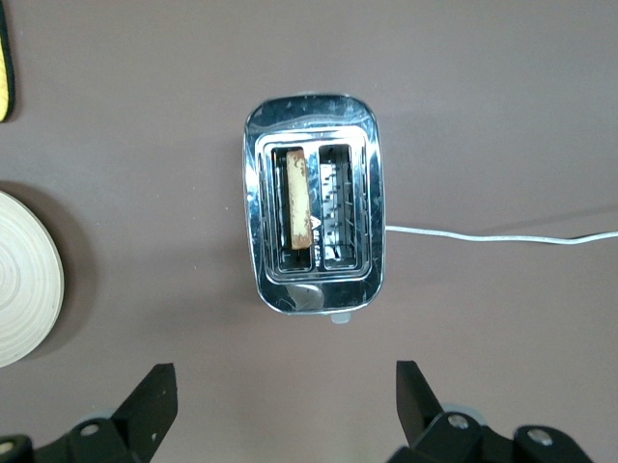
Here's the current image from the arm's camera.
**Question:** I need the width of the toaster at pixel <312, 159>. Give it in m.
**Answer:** About 0.155 meters across.

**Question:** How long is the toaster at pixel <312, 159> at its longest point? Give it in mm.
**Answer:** I'd put the toaster at pixel <312, 159> at 245 millimeters.

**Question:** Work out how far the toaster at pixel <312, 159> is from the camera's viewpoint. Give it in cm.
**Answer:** Depth: 41.1 centimeters.

